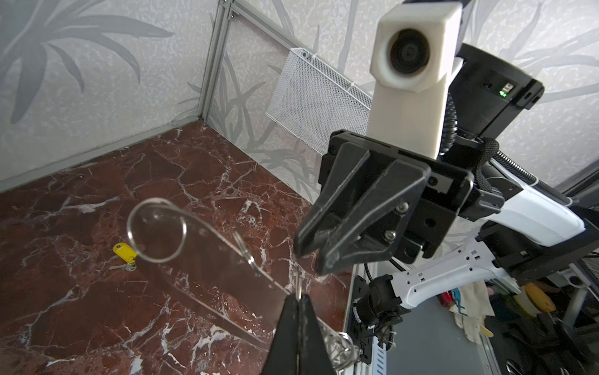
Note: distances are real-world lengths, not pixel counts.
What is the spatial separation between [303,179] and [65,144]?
0.645 m

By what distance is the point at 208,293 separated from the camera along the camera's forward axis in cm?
43.1

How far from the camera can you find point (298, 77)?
23.61 inches

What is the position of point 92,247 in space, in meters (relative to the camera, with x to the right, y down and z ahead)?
(-0.379, 0.105, 0.386)

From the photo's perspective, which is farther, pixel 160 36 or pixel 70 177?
pixel 160 36

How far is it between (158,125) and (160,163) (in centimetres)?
17.4

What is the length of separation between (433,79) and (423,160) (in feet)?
0.163

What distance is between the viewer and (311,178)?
80.4 cm

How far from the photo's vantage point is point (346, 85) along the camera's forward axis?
0.581 m

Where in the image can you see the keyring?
(126,253)

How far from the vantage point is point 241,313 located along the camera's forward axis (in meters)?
0.437

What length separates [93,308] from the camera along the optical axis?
1.107 feet

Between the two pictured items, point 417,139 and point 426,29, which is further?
point 417,139

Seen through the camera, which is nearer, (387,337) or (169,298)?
(169,298)

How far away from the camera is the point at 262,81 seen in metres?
0.694

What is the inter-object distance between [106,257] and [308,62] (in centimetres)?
60.5

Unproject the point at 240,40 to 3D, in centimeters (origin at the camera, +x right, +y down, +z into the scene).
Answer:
(-18.0, -42.6, 65.5)

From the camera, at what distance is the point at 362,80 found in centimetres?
59.7
